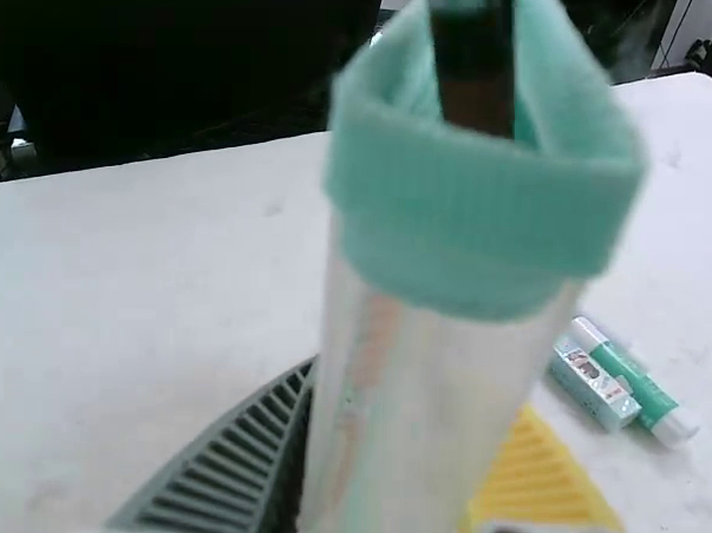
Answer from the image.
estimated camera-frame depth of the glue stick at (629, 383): 25.8 cm
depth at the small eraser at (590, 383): 25.8 cm
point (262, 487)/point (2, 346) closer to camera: point (262, 487)
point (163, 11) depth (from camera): 51.7 cm
